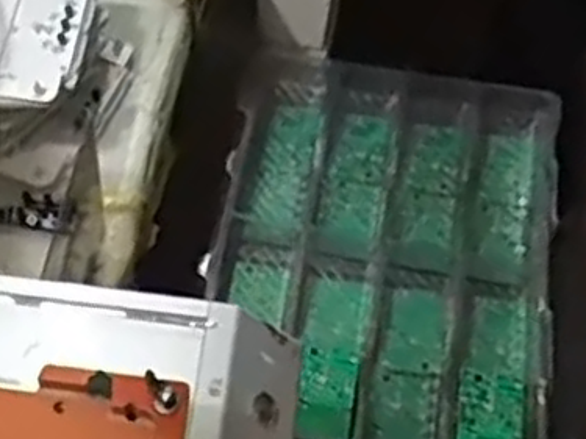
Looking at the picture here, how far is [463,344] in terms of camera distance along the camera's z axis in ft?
3.420

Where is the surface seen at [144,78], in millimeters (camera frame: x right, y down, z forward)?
(-138, -129, 943)

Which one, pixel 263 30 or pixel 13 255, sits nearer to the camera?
pixel 13 255

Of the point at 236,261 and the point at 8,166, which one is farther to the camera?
the point at 236,261

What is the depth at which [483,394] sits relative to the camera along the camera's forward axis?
97.8 centimetres

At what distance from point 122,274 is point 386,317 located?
12.85 inches

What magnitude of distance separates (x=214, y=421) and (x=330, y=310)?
46.0 centimetres

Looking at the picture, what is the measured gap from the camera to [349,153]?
1172mm

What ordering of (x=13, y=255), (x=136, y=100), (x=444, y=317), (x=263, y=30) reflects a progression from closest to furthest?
(x=13, y=255) < (x=136, y=100) < (x=444, y=317) < (x=263, y=30)

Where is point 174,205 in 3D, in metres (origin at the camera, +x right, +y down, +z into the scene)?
(-0.123, -0.014, 1.048)

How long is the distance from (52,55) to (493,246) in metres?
0.522

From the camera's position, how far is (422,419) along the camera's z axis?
38.72 inches

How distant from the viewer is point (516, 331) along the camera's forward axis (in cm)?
104.5

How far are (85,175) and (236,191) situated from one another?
11.37 inches

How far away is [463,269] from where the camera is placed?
3.549 ft

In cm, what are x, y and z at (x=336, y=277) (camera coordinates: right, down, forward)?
(4.5, 6.2, 108.2)

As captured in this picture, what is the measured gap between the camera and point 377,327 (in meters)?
1.042

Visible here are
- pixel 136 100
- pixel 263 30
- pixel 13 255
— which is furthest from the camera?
pixel 263 30

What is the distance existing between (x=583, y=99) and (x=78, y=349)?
1339 millimetres

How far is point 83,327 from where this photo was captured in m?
0.638

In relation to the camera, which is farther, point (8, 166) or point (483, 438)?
point (483, 438)

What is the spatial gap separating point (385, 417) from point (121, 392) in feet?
1.568

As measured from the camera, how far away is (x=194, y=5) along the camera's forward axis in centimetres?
98.8
